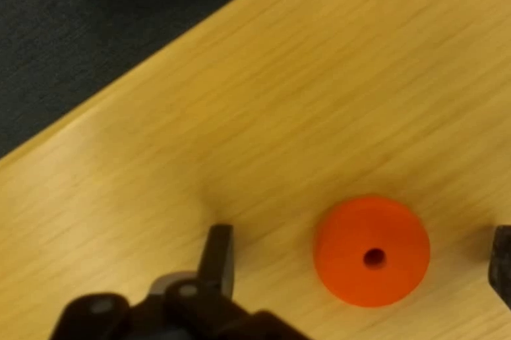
depth at the round orange block near x=372, y=240 (centimetres) = 15.4
width of the round orange block near x=372, y=240 (centimetres) = 3.7
